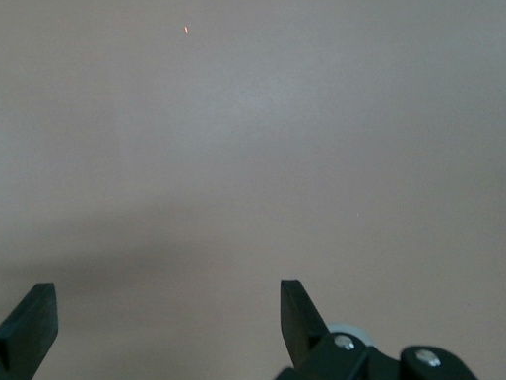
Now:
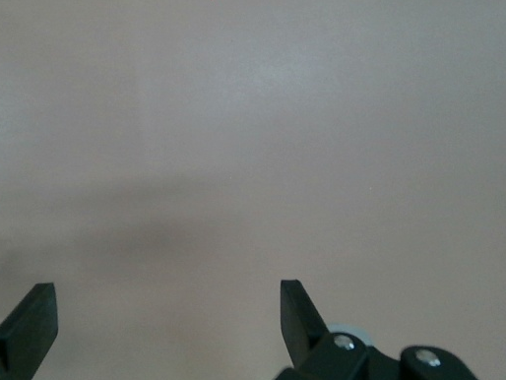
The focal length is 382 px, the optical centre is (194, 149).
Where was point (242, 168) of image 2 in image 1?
[227, 201]
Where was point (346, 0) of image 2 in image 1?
[319, 28]
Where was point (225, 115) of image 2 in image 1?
[207, 147]
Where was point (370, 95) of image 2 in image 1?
[350, 120]
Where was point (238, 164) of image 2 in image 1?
[222, 197]
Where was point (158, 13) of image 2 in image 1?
[133, 48]
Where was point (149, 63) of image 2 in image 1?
[126, 99]
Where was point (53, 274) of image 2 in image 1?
hidden
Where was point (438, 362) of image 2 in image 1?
on the gripper
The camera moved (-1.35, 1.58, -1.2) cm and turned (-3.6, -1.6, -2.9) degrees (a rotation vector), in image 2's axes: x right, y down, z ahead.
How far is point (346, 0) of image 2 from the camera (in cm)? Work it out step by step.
In image 1: (319, 28)
Lens distortion: small
Without the rotation = (319, 28) rotated by (3.6, 1.6, 2.9) degrees = (341, 7)
Disparity in y = 7 - 0 = 7 px, too small to triangulate
Depth by eye ≈ 61.5 cm
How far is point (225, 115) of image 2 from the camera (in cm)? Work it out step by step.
In image 1: (207, 147)
Lens distortion: small
Without the rotation = (207, 147) rotated by (3.6, 1.6, 2.9) degrees = (218, 124)
Disparity in y = 124 - 115 = 9 px, too small to triangulate
Depth by eye ≈ 63.8 cm
